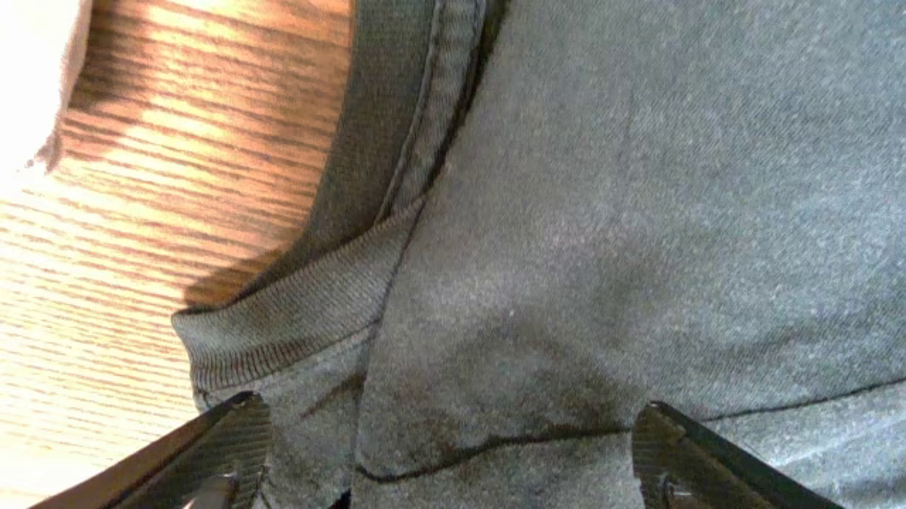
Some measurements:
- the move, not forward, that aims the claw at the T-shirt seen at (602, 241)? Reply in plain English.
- You'd go 3.4 cm to the right and 2.9 cm up.
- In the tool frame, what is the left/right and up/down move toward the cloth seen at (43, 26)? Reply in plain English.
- Go 6.3 cm to the left and 7.3 cm up.
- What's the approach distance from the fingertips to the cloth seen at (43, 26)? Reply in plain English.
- About 0.9 cm, forward only.
